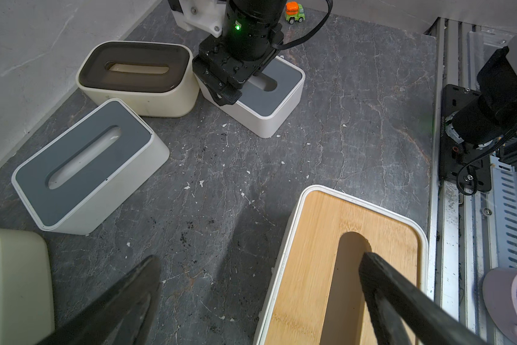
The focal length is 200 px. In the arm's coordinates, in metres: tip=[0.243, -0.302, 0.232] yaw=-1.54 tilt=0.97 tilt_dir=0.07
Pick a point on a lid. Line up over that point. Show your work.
Lid: at (124, 66)
Where the gripper would land: (269, 271)
Gap right in the image ≈ -0.259 m
Gap up in the image ≈ 0.311 m
Image right, in the arm's axes = (cos(yaw), sin(yaw)) = (cos(-1.54), sin(-1.54)) = (0.031, -1.000)
Image up, in the arm's axes = (-sin(yaw), cos(yaw)) = (1.000, 0.031)
Move = gap right · image right + gap up · image up = -0.259 · (0.031, -1.000) + 0.311 · (1.000, 0.031) = (0.303, 0.269) m
New position = tip + move = (0.243, -0.302) + (0.303, 0.269) = (0.546, -0.033) m
Length of the move = √(0.303² + 0.269²) = 0.405 m
Lined up already (within 0.02 m)? 0.405 ≥ 0.02, so no
